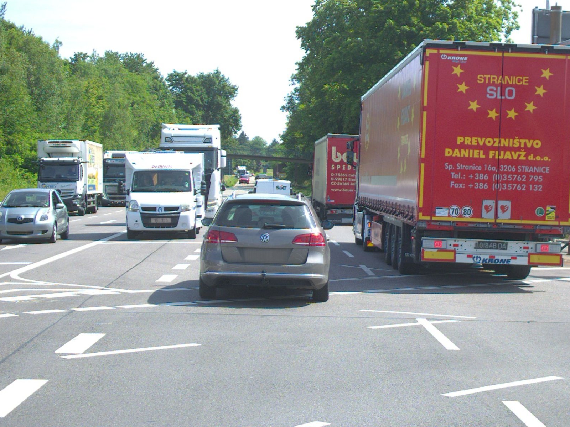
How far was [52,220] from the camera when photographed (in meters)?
33.5

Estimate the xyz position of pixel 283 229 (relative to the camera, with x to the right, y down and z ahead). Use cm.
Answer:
(-2, 20, 1543)

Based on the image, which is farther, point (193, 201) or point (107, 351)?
point (193, 201)

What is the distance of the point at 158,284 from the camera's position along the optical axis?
18539 millimetres

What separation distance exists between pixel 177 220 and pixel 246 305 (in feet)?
63.2

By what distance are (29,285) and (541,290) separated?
8.17 meters

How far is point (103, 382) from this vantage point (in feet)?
30.9

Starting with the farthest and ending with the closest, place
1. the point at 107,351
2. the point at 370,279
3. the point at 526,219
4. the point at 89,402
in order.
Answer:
the point at 370,279 > the point at 526,219 > the point at 107,351 > the point at 89,402

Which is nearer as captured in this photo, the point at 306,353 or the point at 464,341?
the point at 306,353

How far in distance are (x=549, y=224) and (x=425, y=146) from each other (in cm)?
241

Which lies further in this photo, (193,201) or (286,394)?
(193,201)

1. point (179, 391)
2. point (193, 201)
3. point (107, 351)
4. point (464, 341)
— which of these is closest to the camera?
point (179, 391)

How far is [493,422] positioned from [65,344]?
487 cm

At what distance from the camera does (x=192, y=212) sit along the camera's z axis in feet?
114

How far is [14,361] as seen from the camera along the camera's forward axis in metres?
10.4

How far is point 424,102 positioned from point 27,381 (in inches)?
495

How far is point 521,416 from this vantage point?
8.40m

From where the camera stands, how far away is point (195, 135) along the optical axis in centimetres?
4849

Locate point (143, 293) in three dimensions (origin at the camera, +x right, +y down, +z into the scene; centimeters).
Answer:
(-198, 111, 1712)

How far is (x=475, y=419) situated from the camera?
829 centimetres

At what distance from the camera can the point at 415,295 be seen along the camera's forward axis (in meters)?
18.0

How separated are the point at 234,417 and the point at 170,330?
4.86 m

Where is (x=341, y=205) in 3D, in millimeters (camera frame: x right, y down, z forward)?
(2498, -352, 53777)
